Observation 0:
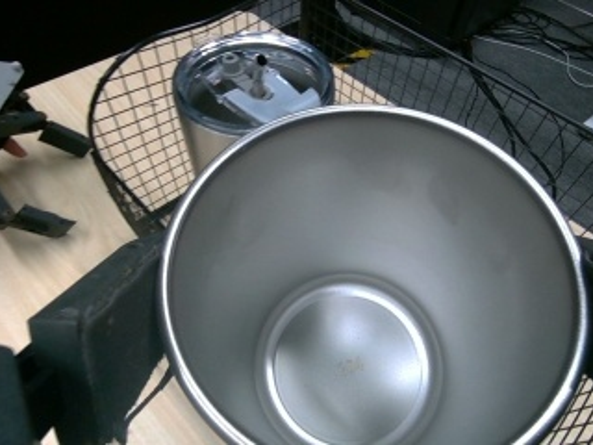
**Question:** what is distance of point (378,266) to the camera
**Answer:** 12.2 cm, roughly.

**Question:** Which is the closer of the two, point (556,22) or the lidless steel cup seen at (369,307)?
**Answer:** That's the lidless steel cup seen at (369,307).

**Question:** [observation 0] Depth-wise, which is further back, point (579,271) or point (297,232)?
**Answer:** It's point (297,232).

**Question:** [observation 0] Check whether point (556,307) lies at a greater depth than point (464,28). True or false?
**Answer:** false

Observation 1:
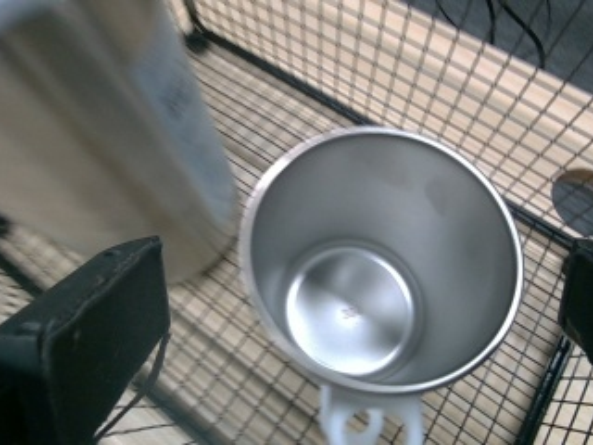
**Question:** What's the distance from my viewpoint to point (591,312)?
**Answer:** It's 7.1 cm away.

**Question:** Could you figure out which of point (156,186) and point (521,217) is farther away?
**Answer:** Point (521,217) is further away.

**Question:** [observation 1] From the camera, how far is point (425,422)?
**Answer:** It's about 19.9 cm away.

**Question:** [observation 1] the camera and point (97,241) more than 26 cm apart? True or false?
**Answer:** false

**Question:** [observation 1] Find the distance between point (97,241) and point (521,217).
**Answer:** 22.8 cm or so.

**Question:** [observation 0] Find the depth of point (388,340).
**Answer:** Looks like 11.6 cm.

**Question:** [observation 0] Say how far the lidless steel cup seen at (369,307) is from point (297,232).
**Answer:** Roughly 3.3 cm.

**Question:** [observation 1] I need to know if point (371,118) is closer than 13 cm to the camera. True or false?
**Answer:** false

